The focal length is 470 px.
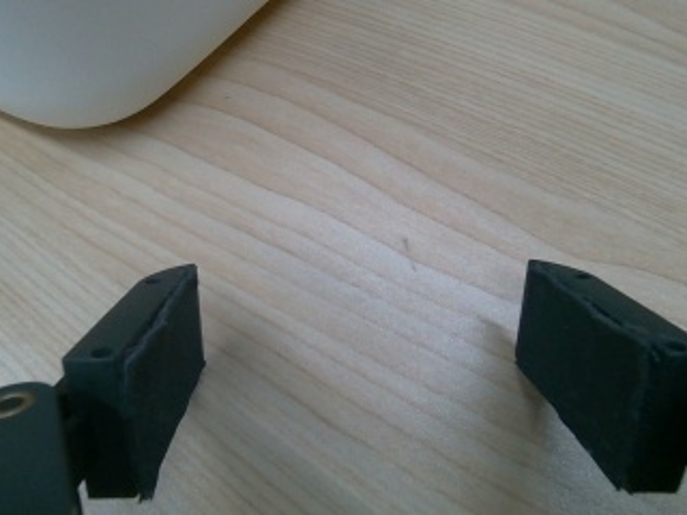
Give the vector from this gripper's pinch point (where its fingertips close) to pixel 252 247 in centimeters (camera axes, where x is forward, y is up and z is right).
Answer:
(0.9, 0.9, -2.7)

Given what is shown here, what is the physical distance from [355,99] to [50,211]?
3.80 inches

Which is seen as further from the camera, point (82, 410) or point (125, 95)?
point (125, 95)

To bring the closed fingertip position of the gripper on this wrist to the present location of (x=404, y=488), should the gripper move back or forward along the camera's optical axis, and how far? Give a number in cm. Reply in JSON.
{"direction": "back", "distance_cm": 1.8}

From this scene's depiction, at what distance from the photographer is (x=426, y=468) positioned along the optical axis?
9.7 cm

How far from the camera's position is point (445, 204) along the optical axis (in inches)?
5.12

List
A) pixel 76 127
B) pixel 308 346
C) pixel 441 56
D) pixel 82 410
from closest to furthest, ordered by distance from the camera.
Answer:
pixel 82 410
pixel 308 346
pixel 76 127
pixel 441 56

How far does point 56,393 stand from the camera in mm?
58

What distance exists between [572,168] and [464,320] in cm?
6.0

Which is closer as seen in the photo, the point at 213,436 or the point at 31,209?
the point at 213,436

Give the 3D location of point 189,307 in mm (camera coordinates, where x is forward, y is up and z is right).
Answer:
(83, -9, -28)

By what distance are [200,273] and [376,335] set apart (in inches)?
1.85

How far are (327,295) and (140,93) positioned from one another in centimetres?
8.0

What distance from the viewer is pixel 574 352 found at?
0.076 metres

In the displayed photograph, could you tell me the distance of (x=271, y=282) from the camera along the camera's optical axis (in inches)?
4.61

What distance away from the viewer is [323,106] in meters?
0.148

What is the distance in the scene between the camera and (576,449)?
10.0 cm

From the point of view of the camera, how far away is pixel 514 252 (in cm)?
12.3

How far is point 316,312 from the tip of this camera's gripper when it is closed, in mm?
12

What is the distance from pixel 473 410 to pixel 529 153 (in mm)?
79

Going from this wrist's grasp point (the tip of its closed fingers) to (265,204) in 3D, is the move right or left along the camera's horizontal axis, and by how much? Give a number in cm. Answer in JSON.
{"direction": "left", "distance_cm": 2.5}

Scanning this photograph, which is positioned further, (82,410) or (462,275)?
(462,275)

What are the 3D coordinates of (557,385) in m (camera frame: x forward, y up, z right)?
(0.081, -0.022, 0.036)

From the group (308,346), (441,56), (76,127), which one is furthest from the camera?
(441,56)

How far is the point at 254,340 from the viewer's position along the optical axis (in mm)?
110

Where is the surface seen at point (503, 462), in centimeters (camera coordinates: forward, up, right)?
(9.8, -4.3, 3.3)
